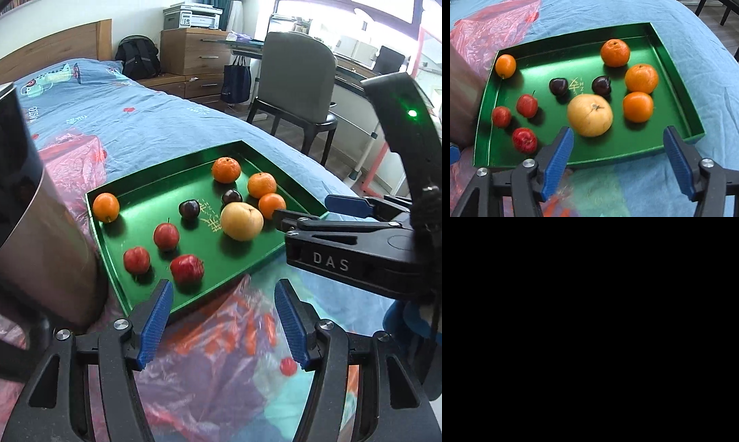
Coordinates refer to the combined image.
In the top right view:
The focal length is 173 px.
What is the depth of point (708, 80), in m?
0.24
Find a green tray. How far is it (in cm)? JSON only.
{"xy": [682, 98], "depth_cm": 22.4}
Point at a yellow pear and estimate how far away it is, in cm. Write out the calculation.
Pixel: (590, 114)
Opposite edges: (566, 115), (613, 115)
Size in pixels = 613 - 566 = 47 px
Real size: about 5.3 cm
Distance = focal length * real size / size in pixels = 173 * 5.3 / 47 = 19.5 cm
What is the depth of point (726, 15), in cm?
115.8
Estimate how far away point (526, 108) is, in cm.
20.7
